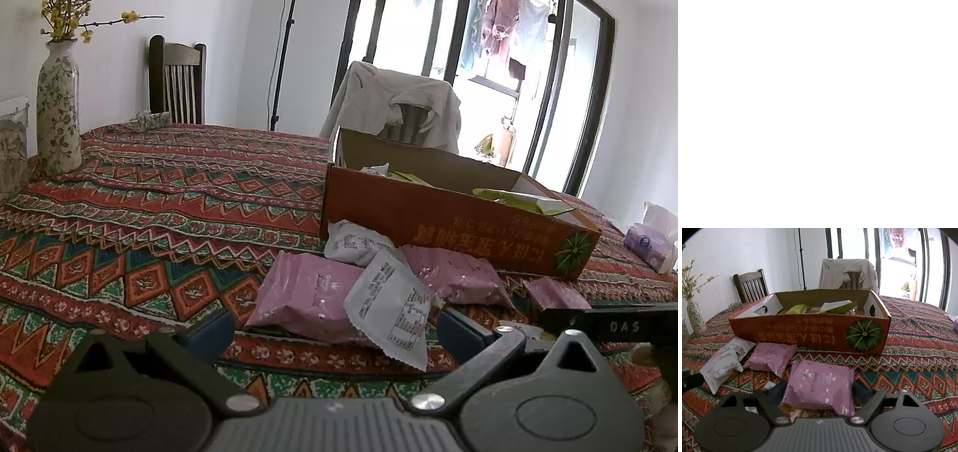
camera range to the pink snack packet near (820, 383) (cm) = 12.7
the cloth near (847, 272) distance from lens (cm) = 96.7
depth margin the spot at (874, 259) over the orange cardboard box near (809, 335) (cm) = 124.8
